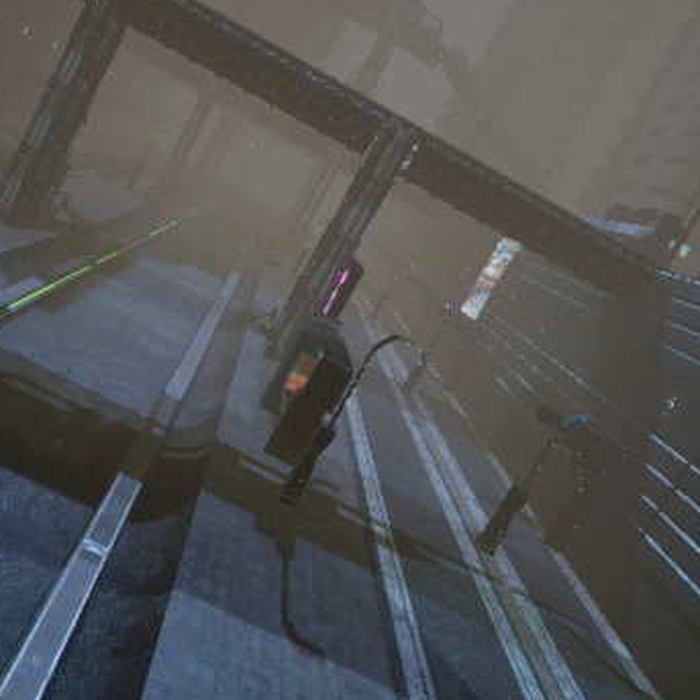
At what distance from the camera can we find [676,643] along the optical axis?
21.3 metres

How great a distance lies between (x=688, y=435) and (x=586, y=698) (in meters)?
10.1

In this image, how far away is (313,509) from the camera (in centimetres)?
1942

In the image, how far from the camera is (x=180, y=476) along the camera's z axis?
60.5ft

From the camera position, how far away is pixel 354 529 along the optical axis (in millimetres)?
19697

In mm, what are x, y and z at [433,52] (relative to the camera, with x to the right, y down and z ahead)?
(9337, -33767, 70422)

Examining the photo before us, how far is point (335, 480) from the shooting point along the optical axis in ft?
72.3

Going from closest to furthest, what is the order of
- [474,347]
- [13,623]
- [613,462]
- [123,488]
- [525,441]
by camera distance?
[13,623]
[123,488]
[613,462]
[525,441]
[474,347]

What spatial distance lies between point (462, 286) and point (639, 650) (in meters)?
33.9

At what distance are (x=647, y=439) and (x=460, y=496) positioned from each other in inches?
288

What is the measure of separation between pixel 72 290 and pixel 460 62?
5820cm

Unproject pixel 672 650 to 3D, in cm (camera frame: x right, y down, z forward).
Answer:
(945, 866, 2129)

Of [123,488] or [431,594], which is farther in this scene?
[431,594]

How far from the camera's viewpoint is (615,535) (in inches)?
1002

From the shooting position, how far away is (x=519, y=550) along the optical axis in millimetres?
25437

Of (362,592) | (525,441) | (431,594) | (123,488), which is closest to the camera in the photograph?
(123,488)

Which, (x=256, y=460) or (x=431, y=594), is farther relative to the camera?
(x=256, y=460)

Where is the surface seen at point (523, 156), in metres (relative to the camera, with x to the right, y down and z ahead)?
(19.95, -22.83, 74.67)

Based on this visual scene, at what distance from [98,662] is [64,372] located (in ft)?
36.7

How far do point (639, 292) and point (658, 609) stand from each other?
13629 mm

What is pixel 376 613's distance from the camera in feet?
54.2

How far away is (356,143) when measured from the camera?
27.2 m

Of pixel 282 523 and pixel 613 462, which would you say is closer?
pixel 282 523
